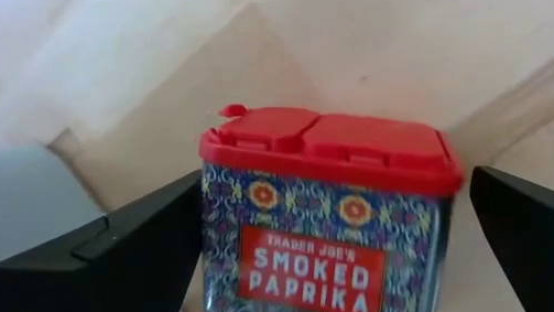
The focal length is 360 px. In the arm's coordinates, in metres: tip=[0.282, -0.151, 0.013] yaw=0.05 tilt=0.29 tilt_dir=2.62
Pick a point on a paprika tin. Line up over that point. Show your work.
Paprika tin: at (330, 218)
Spot straight below the gripper: (352, 187)
Gap right in the image ≈ -0.001 m
Gap up in the image ≈ 0.002 m
Image right, in the arm's axes = (cos(yaw), sin(yaw)) = (cos(0.05), sin(0.05)) = (0.999, 0.050)
Image up, in the arm's axes = (-sin(yaw), cos(yaw)) = (-0.050, 0.999)
Move = gap right × image right + gap up × image up = -0.001 × (0.999, 0.050) + 0.002 × (-0.050, 0.999) = (-0.001, 0.002) m
Goal = tip + move = (0.282, -0.151) + (-0.001, 0.002) = (0.281, -0.149) m
Distance to move = √((-0.001)² + 0.002²) = 0.002 m
Lined up to begin with (within 0.02 m)? 0.002 < 0.02, so yes
